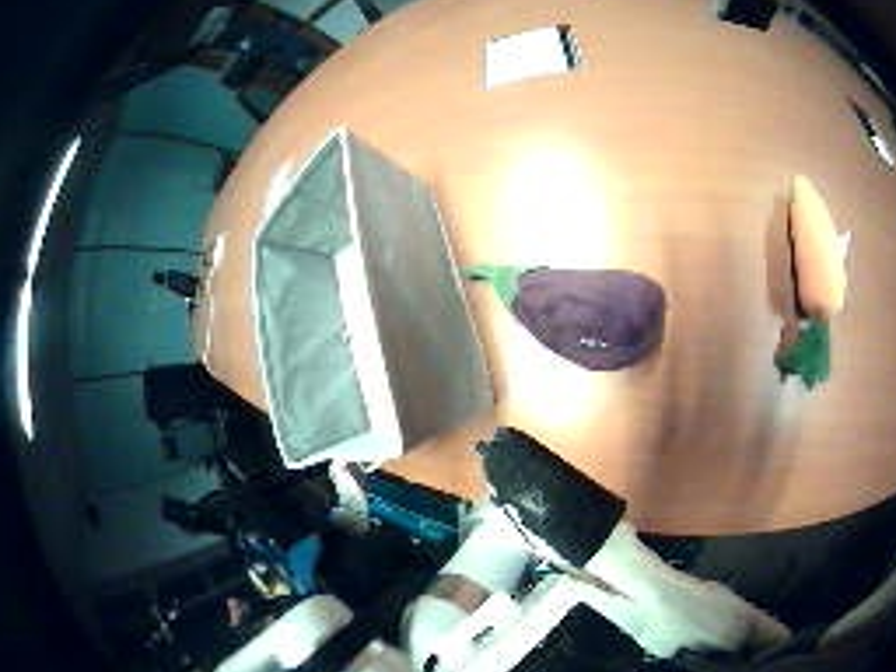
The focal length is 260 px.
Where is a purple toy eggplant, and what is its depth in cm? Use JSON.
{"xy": [600, 316], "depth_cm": 18.6}
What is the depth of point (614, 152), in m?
0.24
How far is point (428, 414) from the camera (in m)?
0.20
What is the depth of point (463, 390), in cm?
25.7
